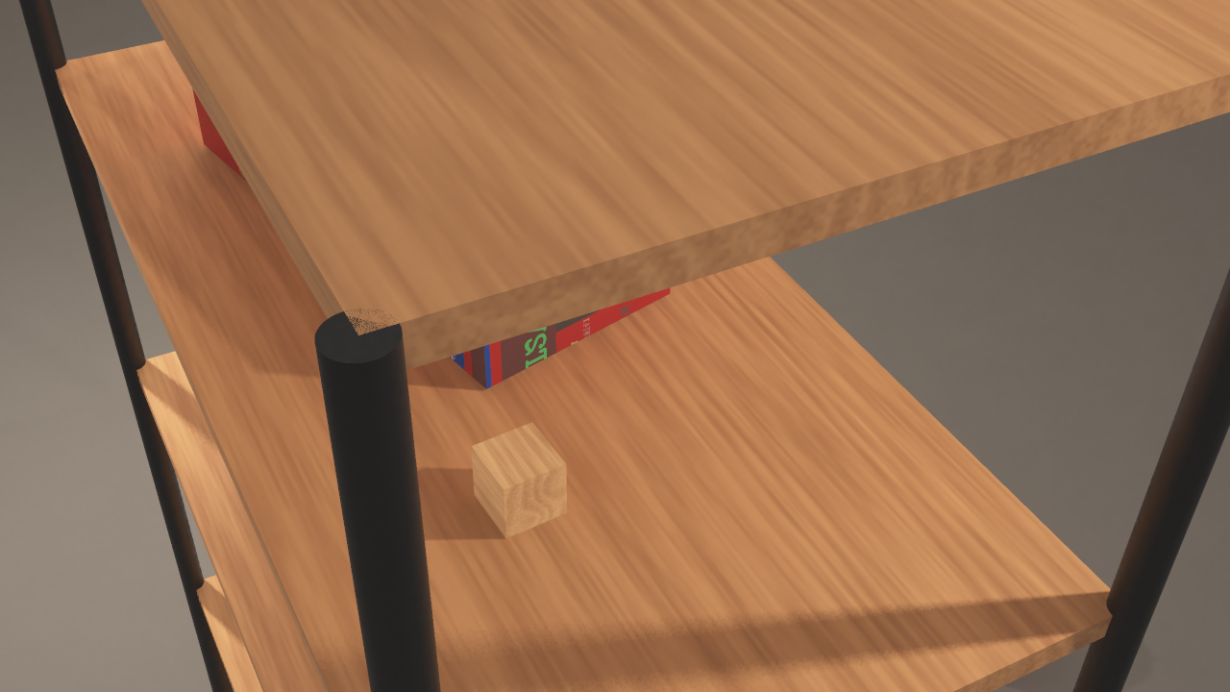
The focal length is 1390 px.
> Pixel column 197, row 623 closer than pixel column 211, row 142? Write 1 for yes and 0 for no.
0
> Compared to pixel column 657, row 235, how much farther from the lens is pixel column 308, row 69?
3.8 cm.
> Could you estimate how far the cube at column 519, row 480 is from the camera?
37.8 cm.
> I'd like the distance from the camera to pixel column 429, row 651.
23.2 cm.
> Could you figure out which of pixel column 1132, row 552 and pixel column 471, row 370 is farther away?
Pixel column 471, row 370.
